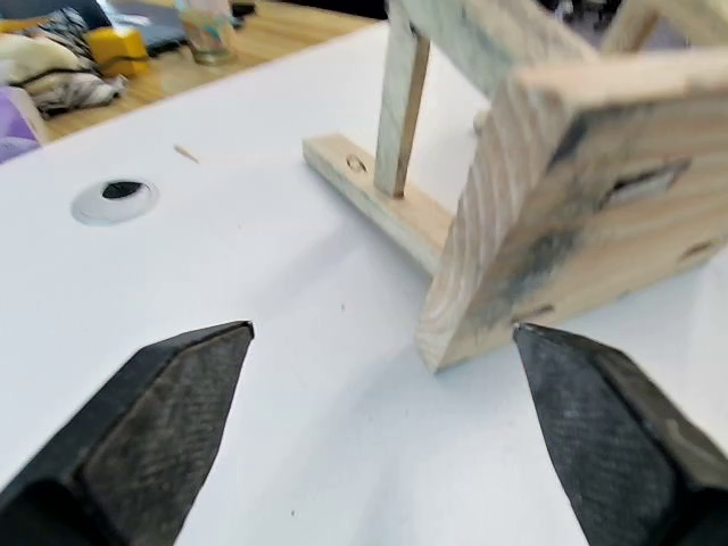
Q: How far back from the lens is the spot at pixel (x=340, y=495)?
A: roughly 0.145 m
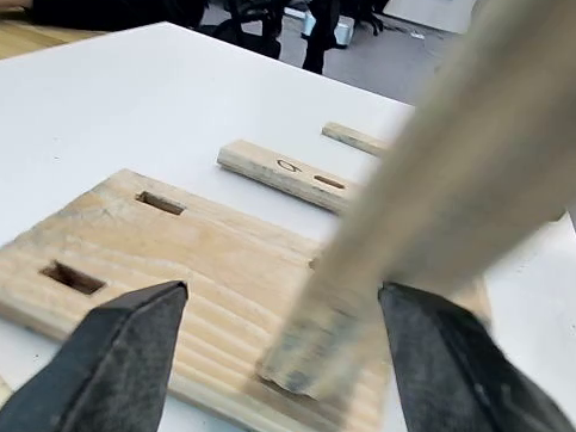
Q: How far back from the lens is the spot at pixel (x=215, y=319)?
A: roughly 0.176 m
